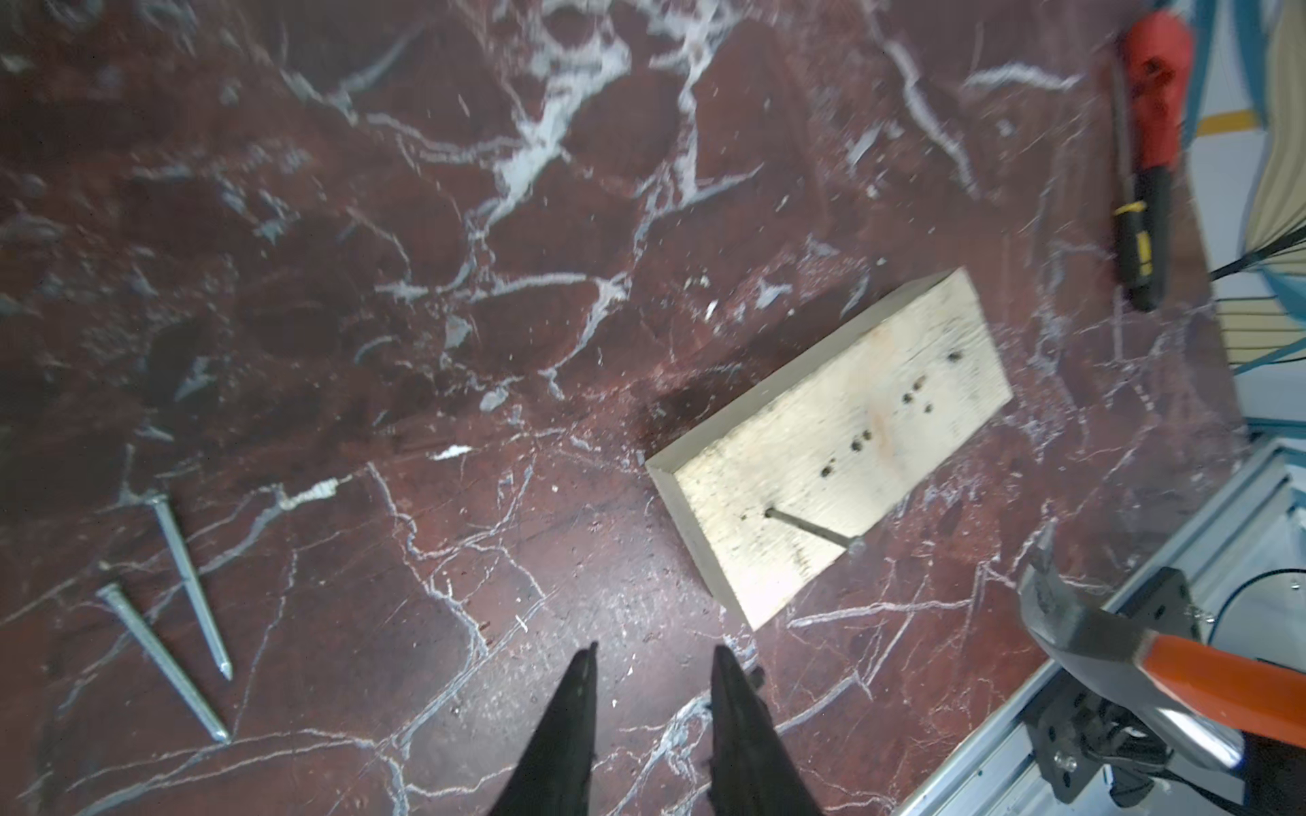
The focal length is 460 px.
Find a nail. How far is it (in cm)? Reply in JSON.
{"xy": [160, 500], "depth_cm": 16.4}
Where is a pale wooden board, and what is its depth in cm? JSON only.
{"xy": [750, 463], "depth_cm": 20.6}
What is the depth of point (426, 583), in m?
0.197
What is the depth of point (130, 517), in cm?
16.5
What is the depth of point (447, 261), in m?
0.201
